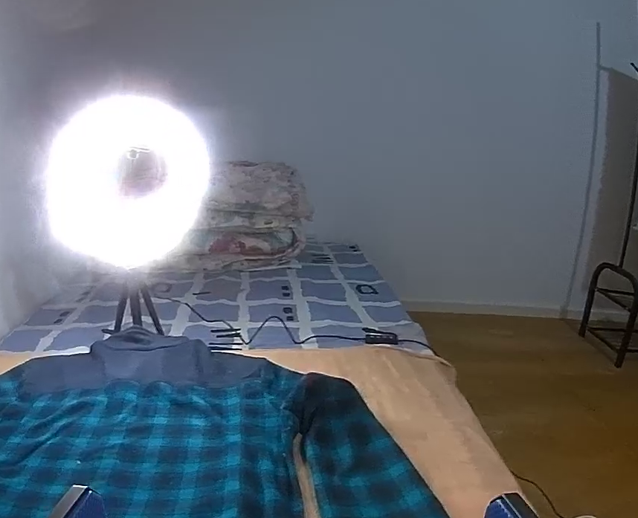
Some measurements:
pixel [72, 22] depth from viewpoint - 136.4 cm.
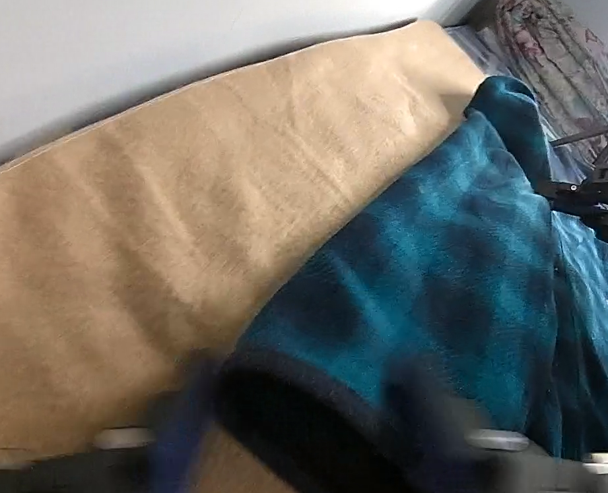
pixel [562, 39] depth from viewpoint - 82.1 cm.
